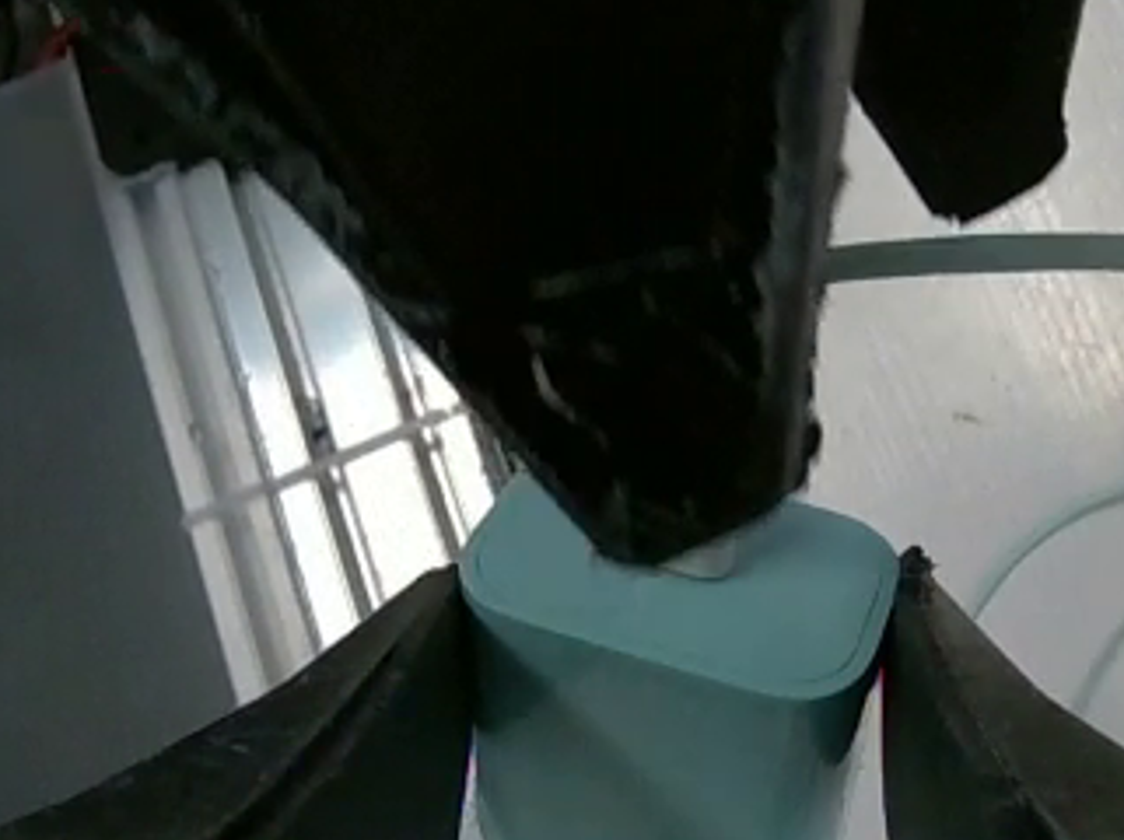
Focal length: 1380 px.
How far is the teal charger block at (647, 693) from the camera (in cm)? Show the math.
True size ≈ 3.7 cm
Opposite edges: (481, 656), (853, 741)
Size in the image = √((853 - 481)² + (741 - 656)²) = 382 px
Distance = focal length × true size / size in the image = 1380 × 3.7 / 382 = 13.4 cm
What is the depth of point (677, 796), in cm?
13.7
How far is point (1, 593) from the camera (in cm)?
39.6
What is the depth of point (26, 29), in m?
0.43
